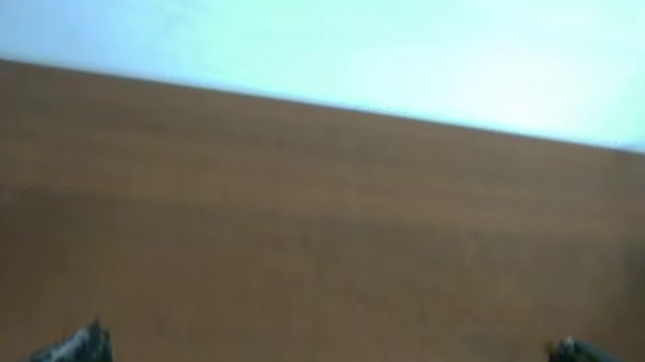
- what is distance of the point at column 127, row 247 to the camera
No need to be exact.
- In this image, the depth of the point at column 127, row 247 is roughly 36 cm.
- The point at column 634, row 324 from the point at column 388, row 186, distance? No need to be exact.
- The 3D distance between the point at column 634, row 324 and the point at column 388, row 186 comes to 25 cm.
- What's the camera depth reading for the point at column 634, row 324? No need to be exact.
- The point at column 634, row 324 lies at roughly 40 cm from the camera.
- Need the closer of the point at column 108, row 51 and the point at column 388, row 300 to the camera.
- Between the point at column 108, row 51 and the point at column 388, row 300, the one that comes first in depth is the point at column 388, row 300.
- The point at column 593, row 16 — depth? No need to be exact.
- From the lens, the point at column 593, row 16 is about 44 cm away.
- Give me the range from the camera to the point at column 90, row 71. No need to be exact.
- From the viewpoint of this photo, the point at column 90, row 71 is 47 cm away.
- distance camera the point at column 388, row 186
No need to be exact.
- The point at column 388, row 186 sits 45 cm from the camera.
